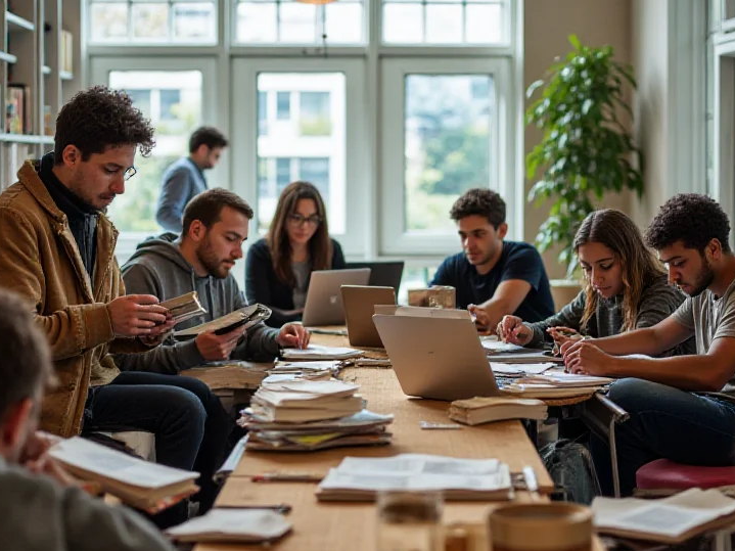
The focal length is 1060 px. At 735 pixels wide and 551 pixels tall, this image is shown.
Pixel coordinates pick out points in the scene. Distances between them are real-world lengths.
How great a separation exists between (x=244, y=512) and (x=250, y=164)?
557cm

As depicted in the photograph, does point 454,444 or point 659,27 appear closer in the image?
point 454,444

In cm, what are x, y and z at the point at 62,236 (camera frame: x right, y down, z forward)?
(-81, -10, 285)

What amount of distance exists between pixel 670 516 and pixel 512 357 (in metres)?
1.52

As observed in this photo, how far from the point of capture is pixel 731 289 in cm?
291

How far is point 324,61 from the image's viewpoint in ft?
23.3

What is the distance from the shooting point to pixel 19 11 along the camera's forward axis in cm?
568

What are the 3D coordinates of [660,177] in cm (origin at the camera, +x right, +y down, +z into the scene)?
(168, -56, 607)

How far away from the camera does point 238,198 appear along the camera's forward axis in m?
3.87

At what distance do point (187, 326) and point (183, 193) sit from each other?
9.00 feet

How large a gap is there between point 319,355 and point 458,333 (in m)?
0.90

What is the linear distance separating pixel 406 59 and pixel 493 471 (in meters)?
5.51

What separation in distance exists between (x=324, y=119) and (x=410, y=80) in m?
0.64

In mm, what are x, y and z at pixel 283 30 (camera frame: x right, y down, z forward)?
(-562, -1644, 7107)

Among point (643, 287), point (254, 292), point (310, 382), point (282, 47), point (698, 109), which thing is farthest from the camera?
point (282, 47)

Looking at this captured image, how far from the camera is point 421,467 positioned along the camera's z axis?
1.94m

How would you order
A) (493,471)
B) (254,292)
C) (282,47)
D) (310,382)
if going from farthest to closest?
(282,47), (254,292), (310,382), (493,471)

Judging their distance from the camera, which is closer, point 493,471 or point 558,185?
point 493,471

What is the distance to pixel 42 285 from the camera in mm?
2782

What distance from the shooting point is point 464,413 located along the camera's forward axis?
7.84 feet

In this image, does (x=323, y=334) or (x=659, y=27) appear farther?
(x=659, y=27)

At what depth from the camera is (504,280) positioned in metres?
4.32

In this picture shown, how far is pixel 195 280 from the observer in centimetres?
384
